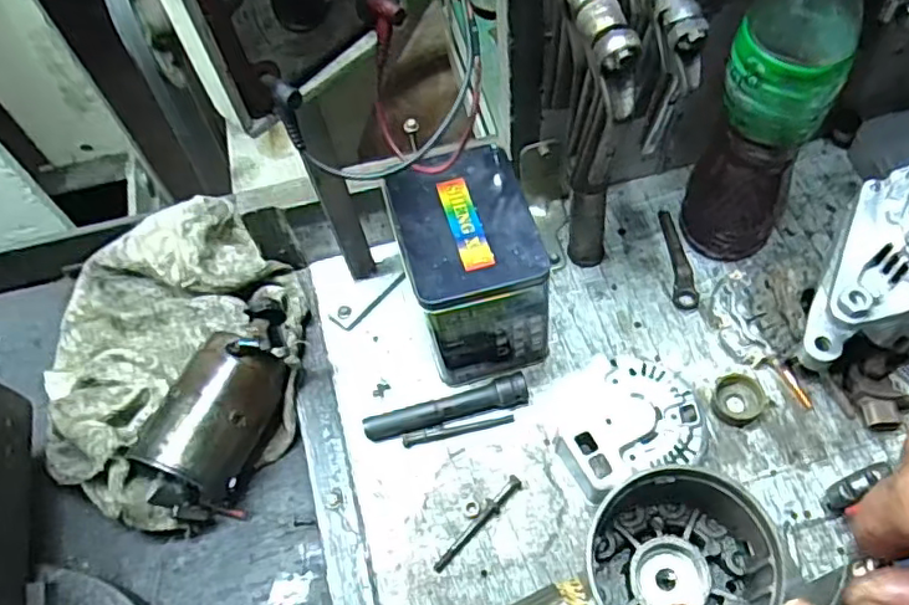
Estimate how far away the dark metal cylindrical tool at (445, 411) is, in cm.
53.7
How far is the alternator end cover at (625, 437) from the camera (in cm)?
52.1
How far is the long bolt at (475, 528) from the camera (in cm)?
50.0
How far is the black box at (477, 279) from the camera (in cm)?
53.1
